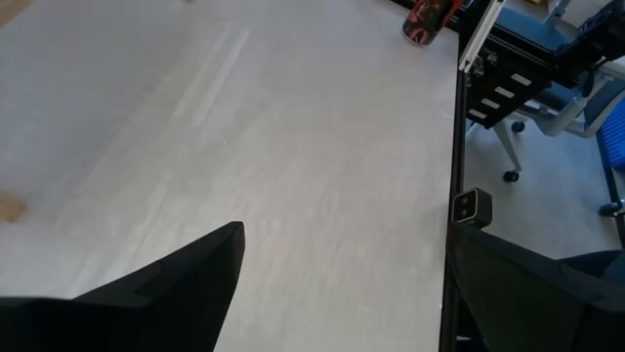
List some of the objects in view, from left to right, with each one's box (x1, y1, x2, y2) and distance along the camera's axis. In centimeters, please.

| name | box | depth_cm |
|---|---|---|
| wooden block | [0, 190, 25, 222] | 29.3 |
| red and black can | [402, 0, 463, 45] | 54.7 |
| small black camera | [452, 188, 492, 229] | 41.0 |
| blue office chair | [493, 8, 625, 182] | 124.9 |

